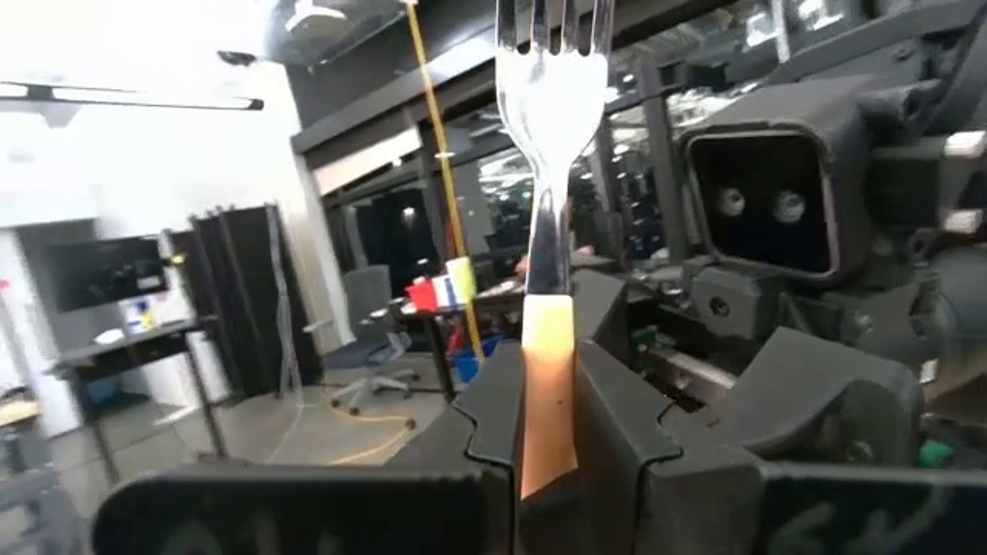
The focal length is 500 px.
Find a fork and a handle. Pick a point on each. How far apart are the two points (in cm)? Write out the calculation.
Fork: pixel (549, 82), depth ≈ 11.0 cm
Handle: pixel (549, 330), depth ≈ 10.9 cm
Offset in the image plane ≈ 5.5 cm
Depth offset = 11.0 - 10.9 = 0.1 cm
Total distance = √(offset in the image plane² + depth offset²) = √(5.5² + 0.1²) = 5.5 cm
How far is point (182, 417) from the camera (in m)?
3.769
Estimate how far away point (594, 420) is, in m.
0.082
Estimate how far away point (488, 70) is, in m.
3.516
